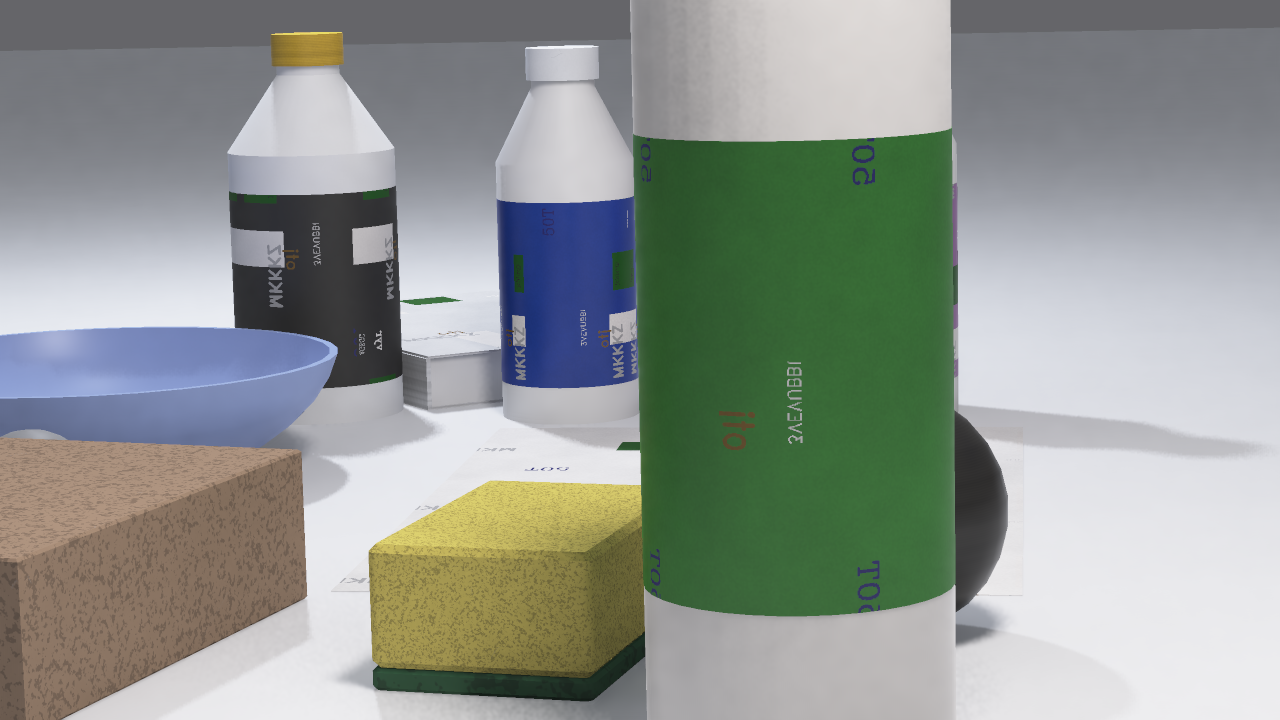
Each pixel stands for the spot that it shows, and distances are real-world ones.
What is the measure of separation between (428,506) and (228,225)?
1074mm

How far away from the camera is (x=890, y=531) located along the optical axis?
2.246 ft

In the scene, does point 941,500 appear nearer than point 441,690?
Yes

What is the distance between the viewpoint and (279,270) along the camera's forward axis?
3.956 ft

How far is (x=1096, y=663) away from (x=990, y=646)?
0.111ft

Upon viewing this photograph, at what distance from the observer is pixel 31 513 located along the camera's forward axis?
79.6cm

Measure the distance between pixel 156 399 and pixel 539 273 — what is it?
0.704ft

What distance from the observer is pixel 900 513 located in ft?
2.250

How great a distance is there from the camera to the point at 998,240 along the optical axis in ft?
6.094

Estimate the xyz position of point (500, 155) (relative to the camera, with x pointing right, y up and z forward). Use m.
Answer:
(-0.057, 0.084, 1.205)

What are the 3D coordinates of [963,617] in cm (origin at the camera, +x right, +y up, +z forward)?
(9.3, -7.4, 84.9)

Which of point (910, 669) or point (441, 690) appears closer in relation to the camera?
point (910, 669)

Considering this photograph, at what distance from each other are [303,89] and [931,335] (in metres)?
0.572

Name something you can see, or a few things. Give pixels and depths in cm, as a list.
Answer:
- bottle (320,228): 120.2 cm

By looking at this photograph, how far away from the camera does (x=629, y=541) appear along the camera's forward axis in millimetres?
792

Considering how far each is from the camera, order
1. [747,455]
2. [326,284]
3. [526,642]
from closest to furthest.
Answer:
[747,455] → [526,642] → [326,284]

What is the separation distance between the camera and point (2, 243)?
198.5cm

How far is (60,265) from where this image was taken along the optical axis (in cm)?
184.0
